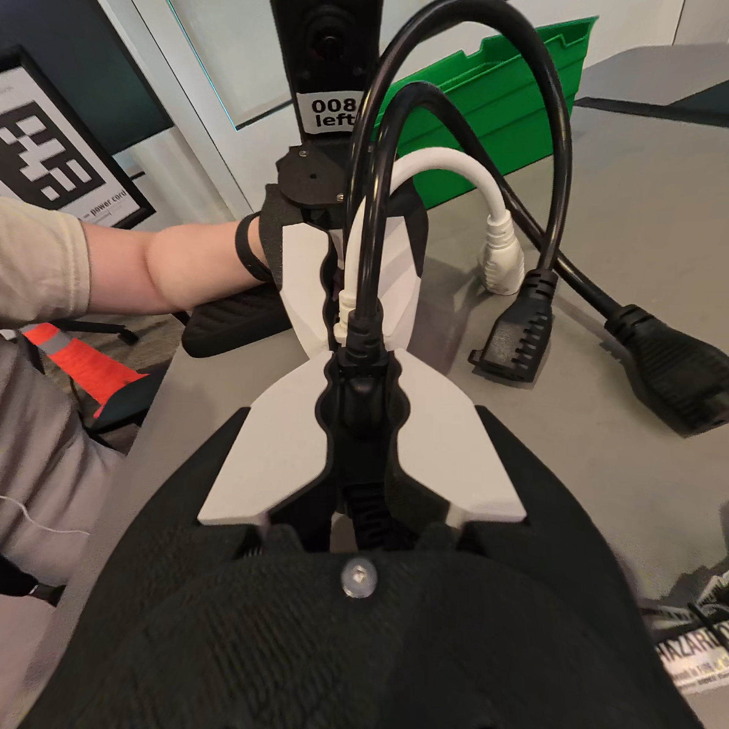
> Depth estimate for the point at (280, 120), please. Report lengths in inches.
Around 88 in.
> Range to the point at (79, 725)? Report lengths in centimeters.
About 4 cm from the camera.
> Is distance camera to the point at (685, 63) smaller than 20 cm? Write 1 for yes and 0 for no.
0
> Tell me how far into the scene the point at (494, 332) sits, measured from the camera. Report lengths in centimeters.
It's about 17 cm away.
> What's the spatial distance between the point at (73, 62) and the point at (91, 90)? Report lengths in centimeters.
Just about 7 cm.
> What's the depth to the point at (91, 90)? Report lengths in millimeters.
953 mm.
